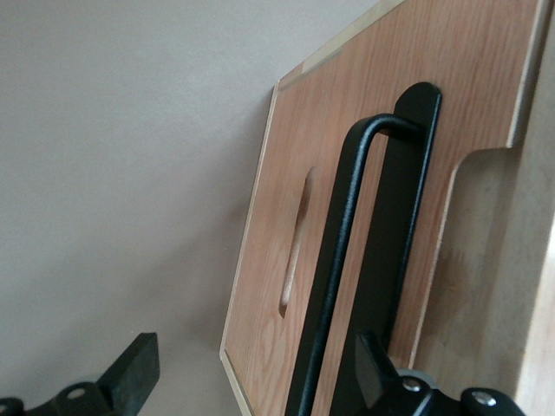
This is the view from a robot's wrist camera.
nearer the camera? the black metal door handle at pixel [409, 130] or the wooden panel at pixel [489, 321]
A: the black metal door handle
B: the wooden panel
B
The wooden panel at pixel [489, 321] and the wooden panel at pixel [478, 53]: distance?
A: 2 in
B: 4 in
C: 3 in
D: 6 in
B
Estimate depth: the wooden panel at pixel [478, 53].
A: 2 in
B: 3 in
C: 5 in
C
